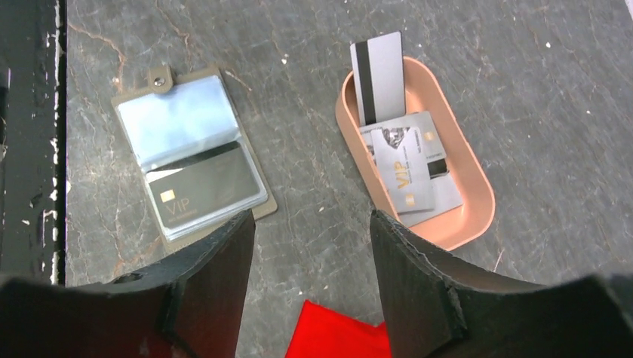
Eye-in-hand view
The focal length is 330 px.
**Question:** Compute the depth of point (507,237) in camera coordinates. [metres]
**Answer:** approx. 0.344 m

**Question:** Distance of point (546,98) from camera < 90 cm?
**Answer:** yep

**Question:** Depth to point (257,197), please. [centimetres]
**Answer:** approx. 29.8 cm

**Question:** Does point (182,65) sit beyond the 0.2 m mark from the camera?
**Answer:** yep

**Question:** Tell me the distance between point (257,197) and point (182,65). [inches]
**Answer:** approx. 6.2 in

